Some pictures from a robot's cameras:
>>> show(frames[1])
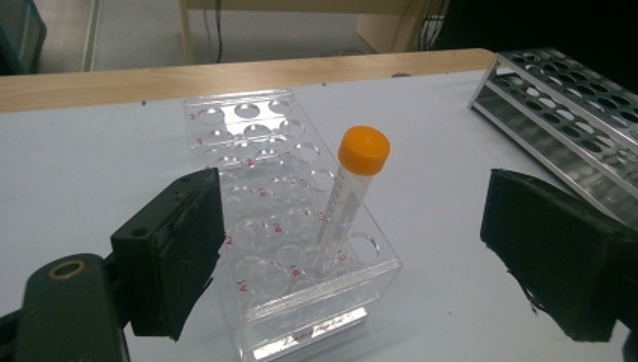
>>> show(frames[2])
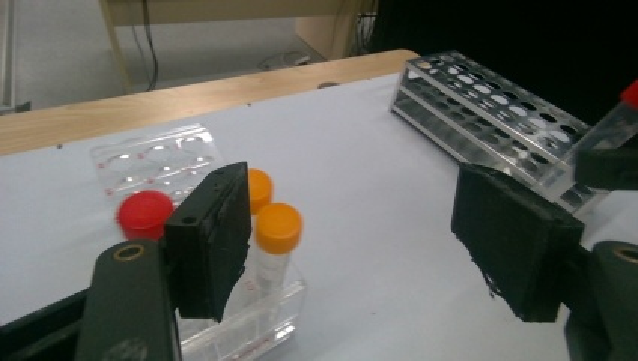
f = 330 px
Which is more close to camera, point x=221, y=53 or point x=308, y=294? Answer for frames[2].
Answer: Point x=308, y=294
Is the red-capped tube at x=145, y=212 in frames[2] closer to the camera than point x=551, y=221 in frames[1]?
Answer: No
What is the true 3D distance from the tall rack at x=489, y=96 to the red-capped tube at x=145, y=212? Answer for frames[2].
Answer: Around 361 mm
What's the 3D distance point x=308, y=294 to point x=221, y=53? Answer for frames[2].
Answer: Around 1946 mm
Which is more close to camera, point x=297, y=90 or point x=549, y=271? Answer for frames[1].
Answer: Point x=549, y=271
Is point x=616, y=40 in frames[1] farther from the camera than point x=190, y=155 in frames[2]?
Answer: Yes
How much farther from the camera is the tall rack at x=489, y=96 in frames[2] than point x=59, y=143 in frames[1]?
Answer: 88 mm
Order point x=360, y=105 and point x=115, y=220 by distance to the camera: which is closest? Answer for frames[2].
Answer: Point x=115, y=220
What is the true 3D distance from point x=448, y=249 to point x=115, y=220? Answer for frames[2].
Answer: Around 289 mm
